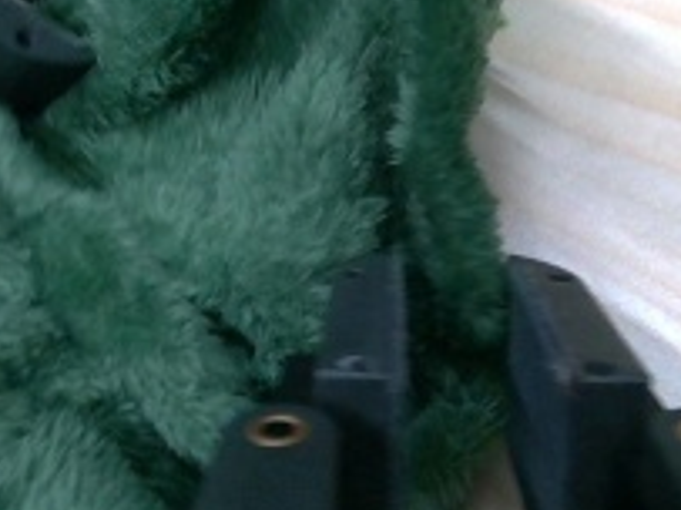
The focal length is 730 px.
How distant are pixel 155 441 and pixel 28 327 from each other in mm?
25

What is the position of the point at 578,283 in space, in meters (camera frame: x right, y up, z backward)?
(0.029, -0.004, -0.088)

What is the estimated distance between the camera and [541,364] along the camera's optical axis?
0.252 ft

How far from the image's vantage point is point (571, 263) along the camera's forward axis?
0.415 feet

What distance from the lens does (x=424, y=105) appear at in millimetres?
91

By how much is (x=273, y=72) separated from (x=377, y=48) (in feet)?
0.076

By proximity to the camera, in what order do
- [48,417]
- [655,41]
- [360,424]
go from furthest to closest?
[655,41] > [48,417] > [360,424]

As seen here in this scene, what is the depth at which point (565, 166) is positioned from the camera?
135mm

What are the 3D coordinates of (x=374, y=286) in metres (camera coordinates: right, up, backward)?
(0.004, -0.004, -0.088)

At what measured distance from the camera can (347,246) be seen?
0.100 metres

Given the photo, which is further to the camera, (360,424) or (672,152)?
(672,152)

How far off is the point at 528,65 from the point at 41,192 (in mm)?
94

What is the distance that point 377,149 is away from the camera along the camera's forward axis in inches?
4.06

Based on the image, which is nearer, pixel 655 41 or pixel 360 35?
pixel 360 35

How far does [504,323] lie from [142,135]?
7.3 centimetres

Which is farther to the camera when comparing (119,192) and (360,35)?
(119,192)

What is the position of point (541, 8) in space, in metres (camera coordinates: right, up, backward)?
(0.042, 0.052, -0.151)

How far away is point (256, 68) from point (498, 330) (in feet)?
0.199

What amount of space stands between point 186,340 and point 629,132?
0.090 m

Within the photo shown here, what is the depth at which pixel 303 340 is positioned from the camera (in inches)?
3.79

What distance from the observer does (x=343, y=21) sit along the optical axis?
106 millimetres

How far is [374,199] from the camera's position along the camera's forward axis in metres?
0.102

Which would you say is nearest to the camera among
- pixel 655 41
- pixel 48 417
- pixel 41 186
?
pixel 48 417
